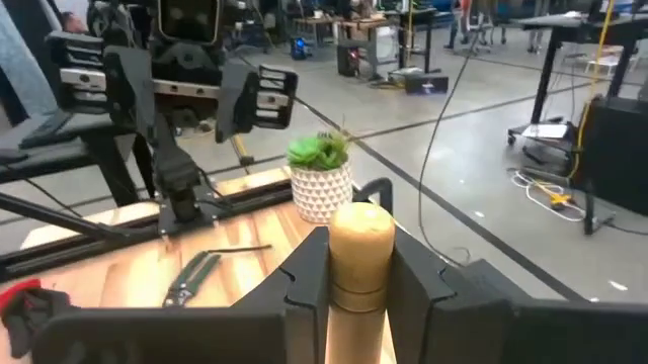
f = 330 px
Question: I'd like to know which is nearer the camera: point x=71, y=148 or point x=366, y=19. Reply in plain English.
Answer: Closer: point x=71, y=148

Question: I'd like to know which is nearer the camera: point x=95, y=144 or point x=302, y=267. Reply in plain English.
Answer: Closer: point x=302, y=267

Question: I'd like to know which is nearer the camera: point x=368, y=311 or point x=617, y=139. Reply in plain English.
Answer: Closer: point x=368, y=311

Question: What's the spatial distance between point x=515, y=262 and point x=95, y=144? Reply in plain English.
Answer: Just about 191.9 cm.

